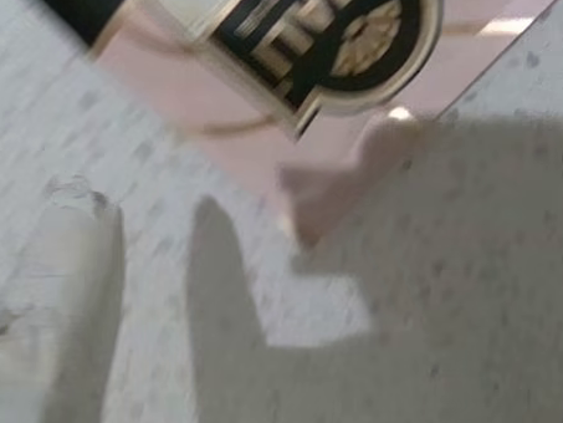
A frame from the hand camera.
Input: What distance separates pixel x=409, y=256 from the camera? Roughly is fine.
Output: 7 inches
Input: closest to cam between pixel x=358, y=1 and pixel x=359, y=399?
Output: pixel x=358, y=1
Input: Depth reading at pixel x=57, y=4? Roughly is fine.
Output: 7 inches
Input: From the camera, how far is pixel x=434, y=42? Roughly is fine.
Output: 7 inches
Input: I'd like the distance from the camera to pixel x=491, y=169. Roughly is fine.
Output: 7 inches
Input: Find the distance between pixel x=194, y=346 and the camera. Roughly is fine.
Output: 8 inches
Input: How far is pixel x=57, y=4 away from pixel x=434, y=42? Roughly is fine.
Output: 3 inches
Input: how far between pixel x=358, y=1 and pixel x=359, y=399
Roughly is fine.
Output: 4 inches
